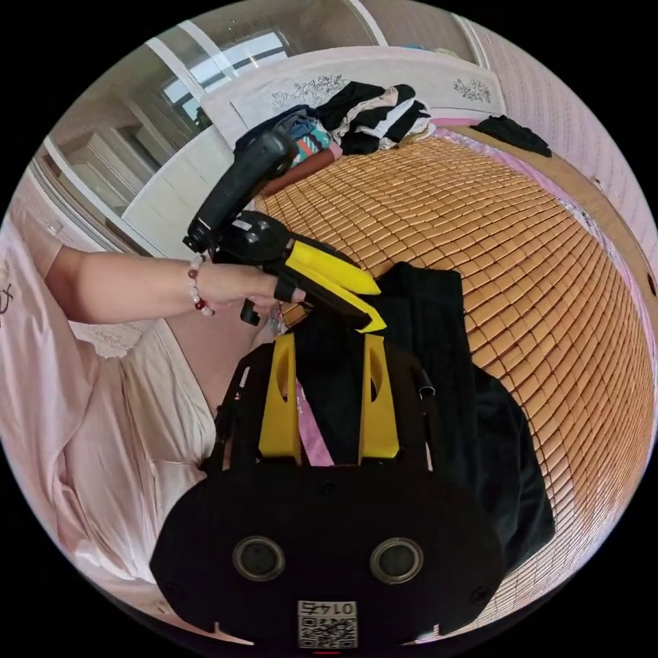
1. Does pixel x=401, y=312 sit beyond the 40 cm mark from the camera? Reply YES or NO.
NO.
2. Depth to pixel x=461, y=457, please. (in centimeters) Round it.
19 cm.
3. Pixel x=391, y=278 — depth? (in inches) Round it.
12 in from the camera.
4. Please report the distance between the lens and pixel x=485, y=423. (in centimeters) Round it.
That's 20 cm.
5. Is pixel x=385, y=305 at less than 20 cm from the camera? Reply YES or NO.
NO.
